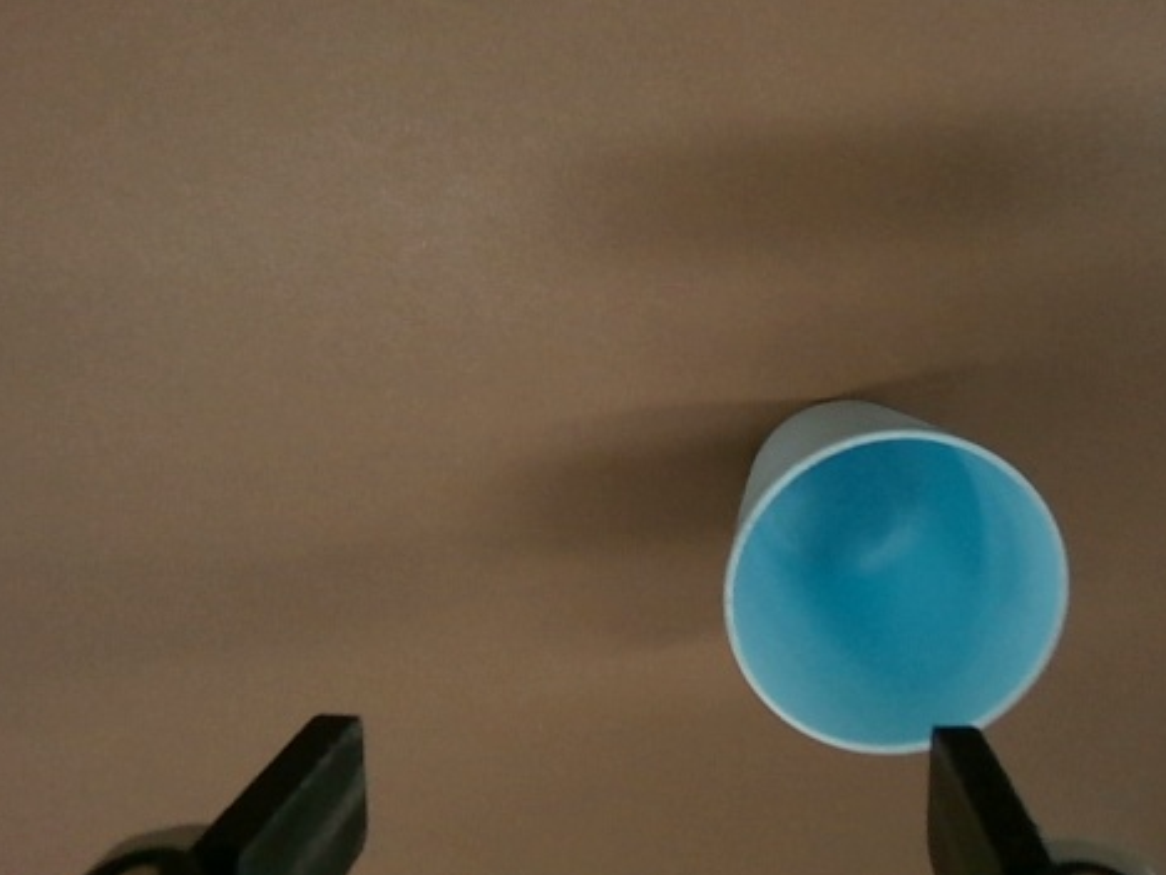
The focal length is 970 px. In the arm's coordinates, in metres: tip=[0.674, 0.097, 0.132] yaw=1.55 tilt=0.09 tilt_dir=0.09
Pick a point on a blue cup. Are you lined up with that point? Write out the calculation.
Blue cup: at (896, 563)
Where the gripper would land: (670, 533)
Error right in the image: about 0.067 m
Error up in the image: about -0.009 m
Image right, in the arm's axes = (cos(yaw), sin(yaw)) = (cos(1.55), sin(1.55)) = (0.021, 1.000)
Image up, in the arm's axes = (-sin(yaw), cos(yaw)) = (-1.000, 0.021)
Move = error right * image right + error up * image up = 0.067 * (0.021, 1.000) + (-0.009) * (-1.000, 0.021) = (0.010, 0.067) m
Target = tip + move = (0.674, 0.097) + (0.010, 0.067) = (0.684, 0.164) m
Distance to move = sqrt(0.010^2 + 0.067^2) = 0.068 m
Lined up (within 0.02 m)? 0.068 >= 0.02, so no
